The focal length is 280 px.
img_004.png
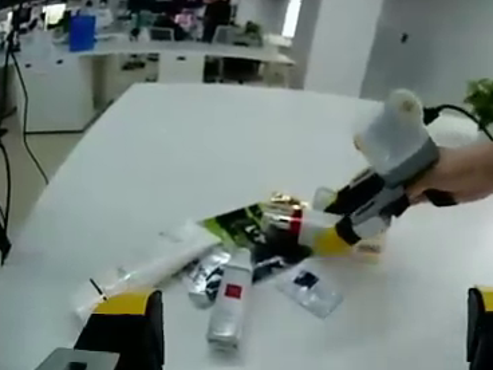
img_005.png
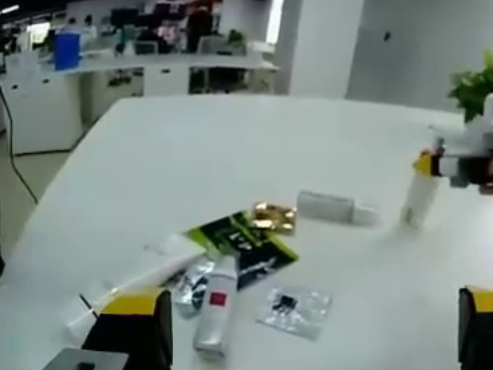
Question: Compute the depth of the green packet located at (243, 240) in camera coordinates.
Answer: Around 36 centimetres.

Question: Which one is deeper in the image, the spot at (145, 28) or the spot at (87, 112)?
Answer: Probably the spot at (145, 28).

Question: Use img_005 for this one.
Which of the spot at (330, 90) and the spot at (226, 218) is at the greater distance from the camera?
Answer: The spot at (330, 90) is the farther one.

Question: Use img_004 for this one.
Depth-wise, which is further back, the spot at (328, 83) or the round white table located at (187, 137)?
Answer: The farther one is the spot at (328, 83).

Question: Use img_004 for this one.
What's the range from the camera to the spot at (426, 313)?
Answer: Around 25 centimetres.

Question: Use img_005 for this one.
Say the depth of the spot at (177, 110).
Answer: Depth: 90 centimetres.

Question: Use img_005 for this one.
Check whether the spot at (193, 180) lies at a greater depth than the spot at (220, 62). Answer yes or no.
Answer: No.

